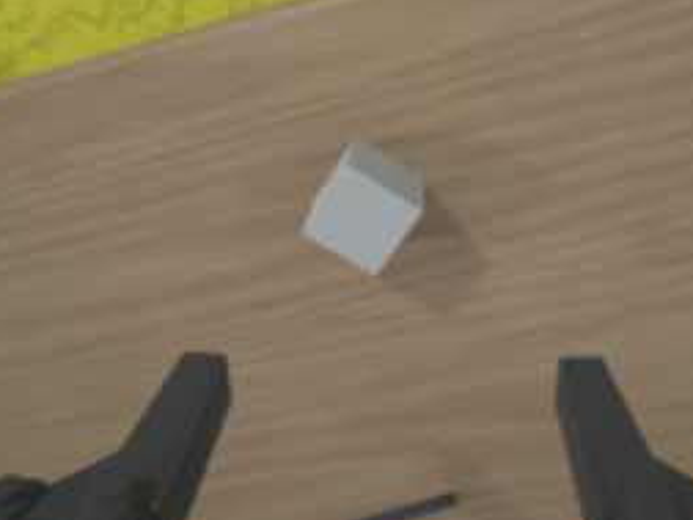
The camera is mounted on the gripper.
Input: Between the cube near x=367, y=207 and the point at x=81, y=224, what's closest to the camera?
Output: That's the cube near x=367, y=207.
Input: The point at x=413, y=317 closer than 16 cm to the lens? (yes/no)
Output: no
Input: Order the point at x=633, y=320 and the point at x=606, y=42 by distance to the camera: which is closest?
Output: The point at x=606, y=42.
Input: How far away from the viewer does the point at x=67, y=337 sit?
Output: About 22.0 cm from the camera.
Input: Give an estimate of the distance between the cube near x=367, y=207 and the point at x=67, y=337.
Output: Around 10.7 cm.
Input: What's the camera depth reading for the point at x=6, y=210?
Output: It's 20.2 cm away.
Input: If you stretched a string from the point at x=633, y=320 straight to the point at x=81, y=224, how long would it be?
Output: Looks like 15.7 cm.
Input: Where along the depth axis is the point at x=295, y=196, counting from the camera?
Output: I'd estimate 19.0 cm.
